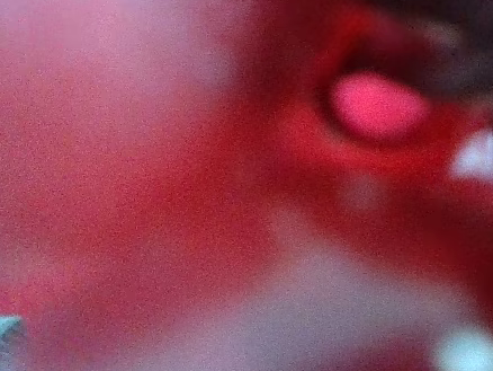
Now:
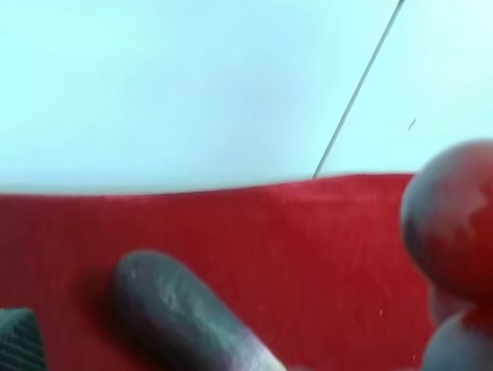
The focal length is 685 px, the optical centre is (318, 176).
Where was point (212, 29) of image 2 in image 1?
out of view
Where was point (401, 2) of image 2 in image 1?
out of view
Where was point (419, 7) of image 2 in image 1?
out of view
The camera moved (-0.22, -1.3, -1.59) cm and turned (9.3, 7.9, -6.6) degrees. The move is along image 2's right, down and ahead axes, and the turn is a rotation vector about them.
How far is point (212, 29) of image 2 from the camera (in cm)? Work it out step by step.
In image 1: out of view, so can't triangulate
Depth by eye ≈ 44.8 cm
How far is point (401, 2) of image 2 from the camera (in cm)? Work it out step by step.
In image 1: out of view, so can't triangulate
Depth by eye ≈ 50.4 cm
